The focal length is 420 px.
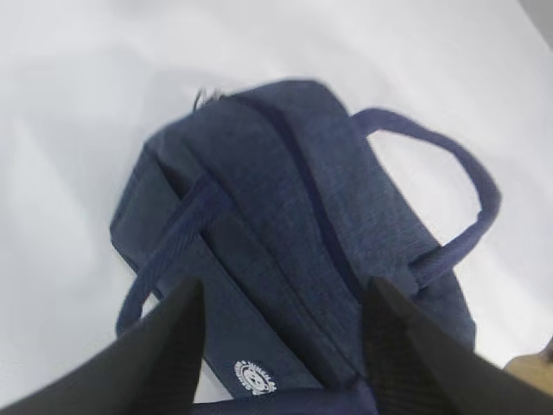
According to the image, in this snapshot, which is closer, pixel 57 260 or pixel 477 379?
pixel 477 379

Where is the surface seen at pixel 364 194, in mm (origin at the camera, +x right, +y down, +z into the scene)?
(52, 0, 251)

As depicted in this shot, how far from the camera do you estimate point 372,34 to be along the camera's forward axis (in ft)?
1.835

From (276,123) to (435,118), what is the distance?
38.2 cm

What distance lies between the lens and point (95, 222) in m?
0.357

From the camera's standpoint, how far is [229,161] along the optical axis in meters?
0.211

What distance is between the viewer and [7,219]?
0.335 m

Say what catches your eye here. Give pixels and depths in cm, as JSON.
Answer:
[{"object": "bag", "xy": [285, 199], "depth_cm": 21.7}]

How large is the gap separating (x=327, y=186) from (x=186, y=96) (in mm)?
246

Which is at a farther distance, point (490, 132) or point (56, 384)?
point (490, 132)

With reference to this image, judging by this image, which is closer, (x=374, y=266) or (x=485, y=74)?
(x=374, y=266)

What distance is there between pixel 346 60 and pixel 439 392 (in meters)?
0.502

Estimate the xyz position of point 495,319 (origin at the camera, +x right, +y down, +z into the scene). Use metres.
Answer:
(0.244, 0.140, 0.479)

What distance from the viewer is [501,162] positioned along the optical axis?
0.569 meters

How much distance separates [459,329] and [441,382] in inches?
8.53

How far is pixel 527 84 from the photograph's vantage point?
649 millimetres

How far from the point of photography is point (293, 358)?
221mm

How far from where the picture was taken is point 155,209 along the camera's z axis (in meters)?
0.239
